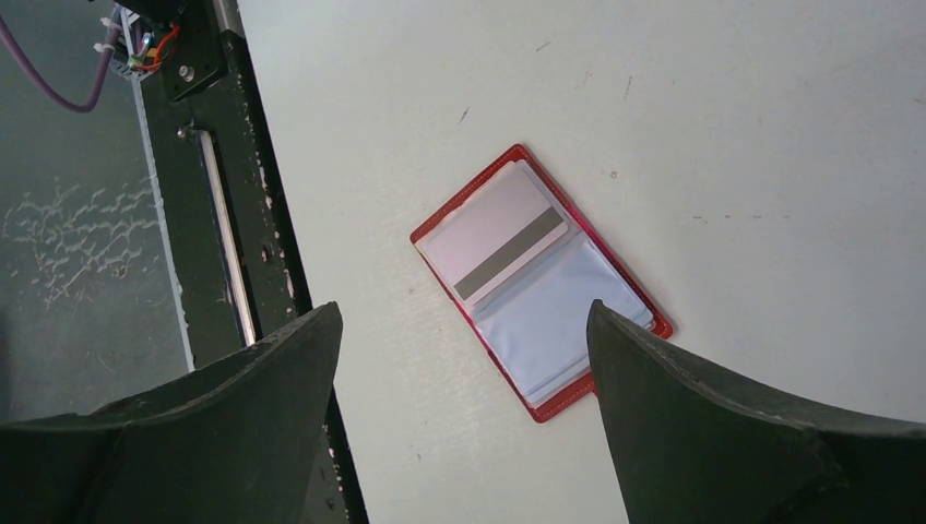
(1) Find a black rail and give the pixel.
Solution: (209, 164)
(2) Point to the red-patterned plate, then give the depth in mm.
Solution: I don't see the red-patterned plate anywhere in the frame.
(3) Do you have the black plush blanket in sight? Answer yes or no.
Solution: no
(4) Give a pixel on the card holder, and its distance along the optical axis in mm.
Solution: (539, 284), 302 mm
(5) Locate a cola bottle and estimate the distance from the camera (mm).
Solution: I don't see a cola bottle.
